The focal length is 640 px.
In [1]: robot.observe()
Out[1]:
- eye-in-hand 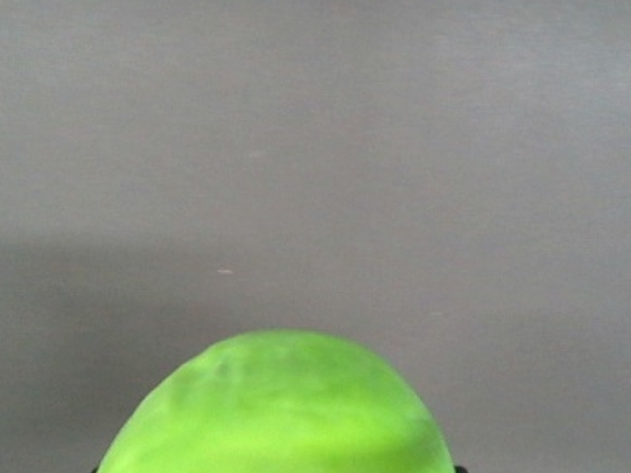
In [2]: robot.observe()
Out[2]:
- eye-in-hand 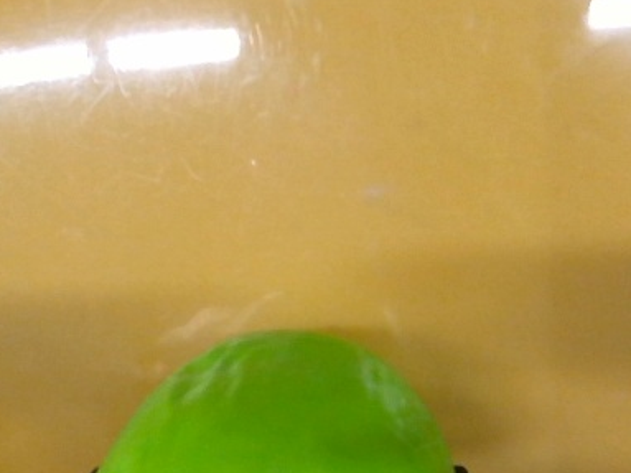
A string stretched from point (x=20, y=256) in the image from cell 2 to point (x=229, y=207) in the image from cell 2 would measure 58 mm.
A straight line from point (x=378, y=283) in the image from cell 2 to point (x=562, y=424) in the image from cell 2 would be 58 mm long.
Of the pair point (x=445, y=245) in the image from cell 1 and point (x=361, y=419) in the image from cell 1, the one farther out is point (x=445, y=245) in the image from cell 1.
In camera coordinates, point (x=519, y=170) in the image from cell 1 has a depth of 332 mm.
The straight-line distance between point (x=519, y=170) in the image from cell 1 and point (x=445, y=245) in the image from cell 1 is 54 mm.
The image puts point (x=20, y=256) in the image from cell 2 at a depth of 166 mm.
